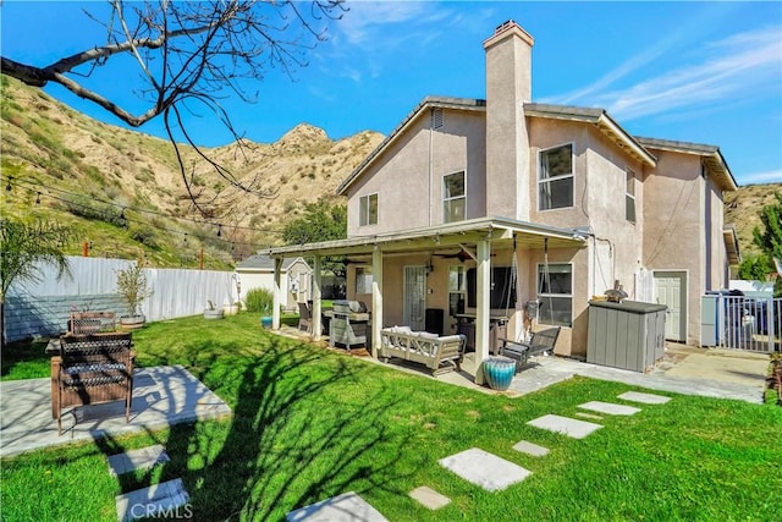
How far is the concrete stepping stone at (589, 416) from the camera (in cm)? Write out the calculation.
Edges: (575, 413), (603, 419)
Real span ≈ 41.8 cm
Span in the image = √((603 - 575)² + (419 - 413)²) = 29 px
Focal length ≈ 380 px
Distance = focal length · real span / span in the image = 380 · 41.8 / 29 = 547.7 cm
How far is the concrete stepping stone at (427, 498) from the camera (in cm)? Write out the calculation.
Edges: (412, 489), (444, 506)
Real span ≈ 32.2 cm
Span in the image = √((444 - 412)² + (506 - 489)²) = 36 px
Distance = focal length · real span / span in the image = 380 · 32.2 / 36 = 339.9 cm
